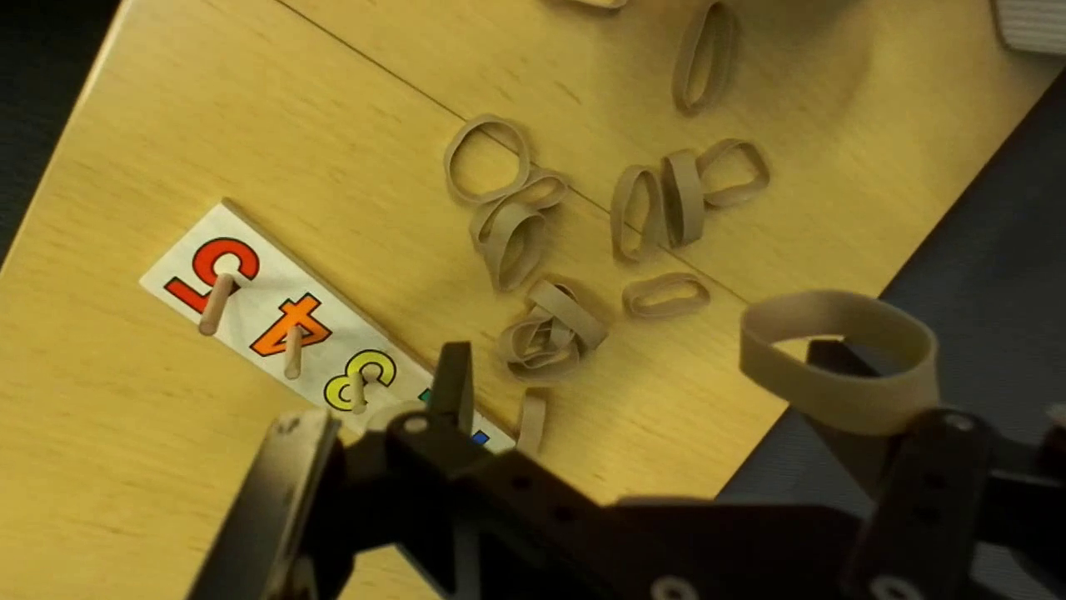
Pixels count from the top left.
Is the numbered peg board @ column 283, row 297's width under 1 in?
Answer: No.
